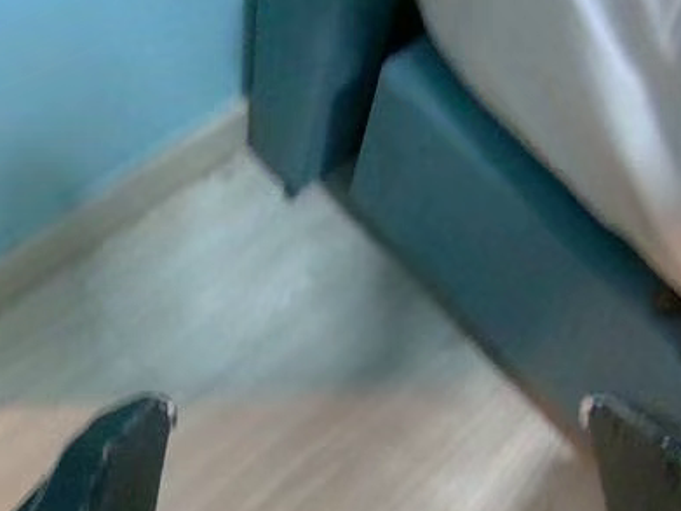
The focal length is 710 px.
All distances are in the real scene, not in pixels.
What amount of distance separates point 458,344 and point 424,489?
0.143m

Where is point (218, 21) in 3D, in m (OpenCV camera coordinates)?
(-0.102, -0.193, 0.599)

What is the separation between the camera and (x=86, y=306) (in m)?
0.635

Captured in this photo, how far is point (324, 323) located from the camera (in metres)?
0.662

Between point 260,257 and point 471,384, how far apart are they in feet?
0.769

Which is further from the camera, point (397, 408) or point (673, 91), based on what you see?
point (397, 408)

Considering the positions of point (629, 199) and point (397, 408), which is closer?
point (629, 199)

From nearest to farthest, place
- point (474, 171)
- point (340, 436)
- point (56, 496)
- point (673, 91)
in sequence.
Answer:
point (56, 496)
point (673, 91)
point (474, 171)
point (340, 436)

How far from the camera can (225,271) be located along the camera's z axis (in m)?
0.676

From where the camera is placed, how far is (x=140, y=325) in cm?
63.5

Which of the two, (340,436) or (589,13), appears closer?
(589,13)

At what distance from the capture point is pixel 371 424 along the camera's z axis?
618 mm

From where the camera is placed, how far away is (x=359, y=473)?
23.35 inches

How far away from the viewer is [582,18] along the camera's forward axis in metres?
0.344

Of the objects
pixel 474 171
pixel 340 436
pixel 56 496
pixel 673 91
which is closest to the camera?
pixel 56 496

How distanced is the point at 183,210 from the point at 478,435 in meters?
0.355

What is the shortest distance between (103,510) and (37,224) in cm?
59.7

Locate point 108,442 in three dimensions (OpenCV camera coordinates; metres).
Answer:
(-0.028, 0.023, 0.084)

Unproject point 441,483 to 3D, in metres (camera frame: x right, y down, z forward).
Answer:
(0.087, 0.197, 0.598)

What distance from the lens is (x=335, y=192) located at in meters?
0.725

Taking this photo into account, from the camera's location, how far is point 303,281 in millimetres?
681

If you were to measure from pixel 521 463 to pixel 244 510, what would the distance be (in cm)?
24.6

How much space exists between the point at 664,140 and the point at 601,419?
0.275m
